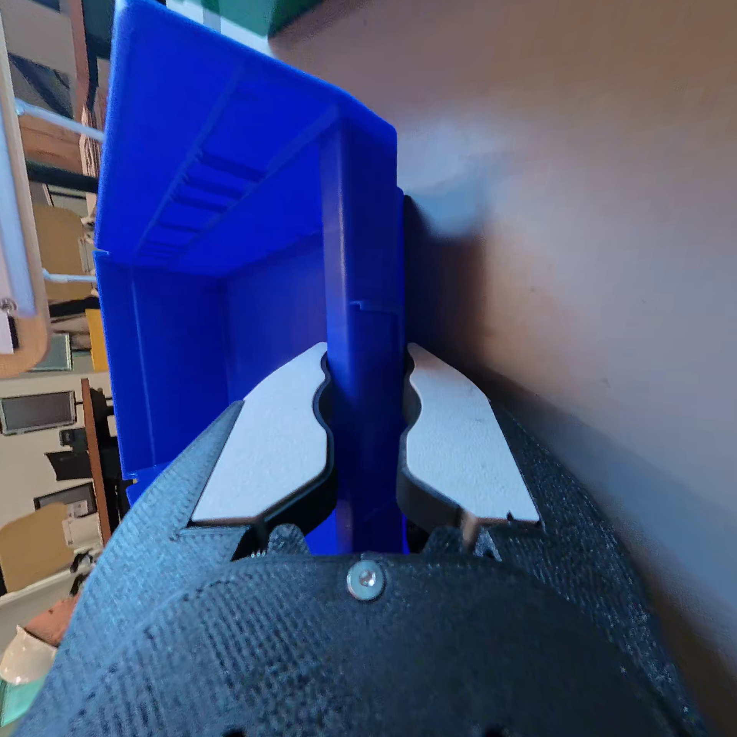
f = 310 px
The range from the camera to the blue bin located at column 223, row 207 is 6 in.
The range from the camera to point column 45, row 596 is 133 in.
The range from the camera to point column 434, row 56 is 5 in.
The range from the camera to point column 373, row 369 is 4 in.
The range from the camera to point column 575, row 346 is 4 in.
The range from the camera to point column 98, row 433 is 54 in.
